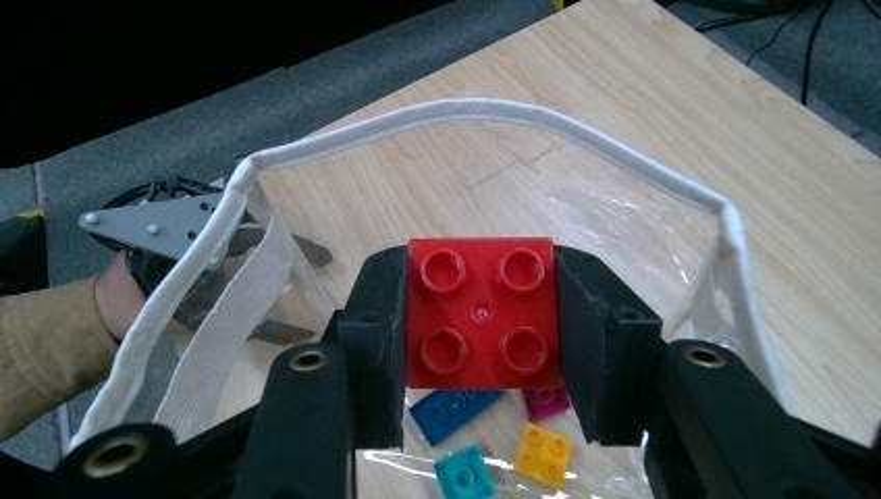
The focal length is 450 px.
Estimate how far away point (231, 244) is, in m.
0.34
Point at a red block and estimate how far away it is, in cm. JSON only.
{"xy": [481, 279], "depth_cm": 10.3}
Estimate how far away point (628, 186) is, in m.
0.40
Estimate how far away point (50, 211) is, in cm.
131.2
